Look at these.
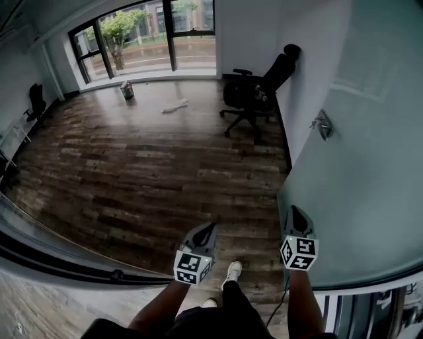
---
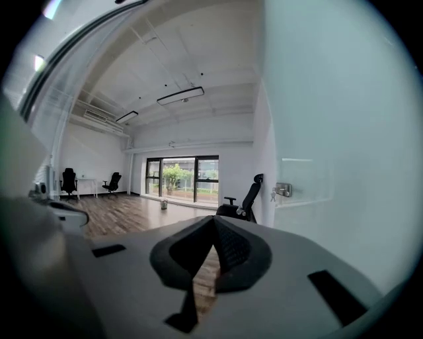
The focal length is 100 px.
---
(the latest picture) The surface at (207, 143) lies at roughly 2.94 meters from the camera.
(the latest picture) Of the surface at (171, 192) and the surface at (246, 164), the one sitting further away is the surface at (171, 192).
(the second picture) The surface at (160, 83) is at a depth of 2.09 meters.
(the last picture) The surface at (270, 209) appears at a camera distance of 1.14 meters.
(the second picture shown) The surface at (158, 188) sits 4.14 meters from the camera.
